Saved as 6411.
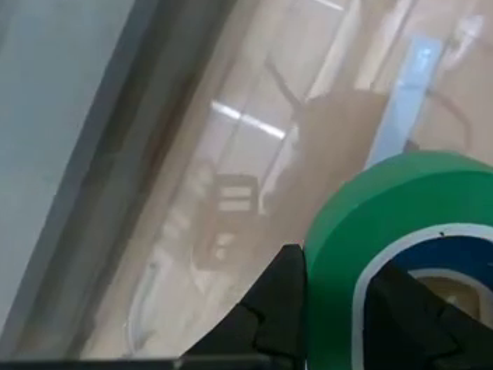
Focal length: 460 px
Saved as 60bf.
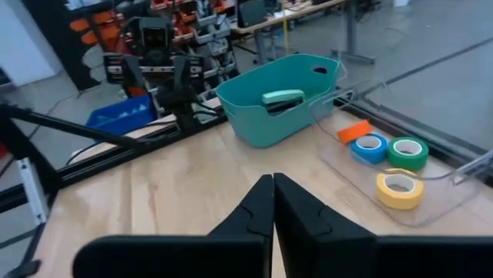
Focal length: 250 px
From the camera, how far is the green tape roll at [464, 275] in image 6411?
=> 11 cm
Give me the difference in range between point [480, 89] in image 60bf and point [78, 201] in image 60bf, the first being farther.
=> 152 cm
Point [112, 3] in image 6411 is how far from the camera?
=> 14 cm
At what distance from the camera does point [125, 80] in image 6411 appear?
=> 14 cm
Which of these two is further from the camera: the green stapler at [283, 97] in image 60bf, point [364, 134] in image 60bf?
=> The green stapler at [283, 97] in image 60bf
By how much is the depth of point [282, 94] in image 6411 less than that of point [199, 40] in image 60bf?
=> 202 cm
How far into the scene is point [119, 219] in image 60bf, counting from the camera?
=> 49 cm
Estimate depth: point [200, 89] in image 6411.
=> 14 cm
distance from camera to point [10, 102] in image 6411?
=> 15 cm
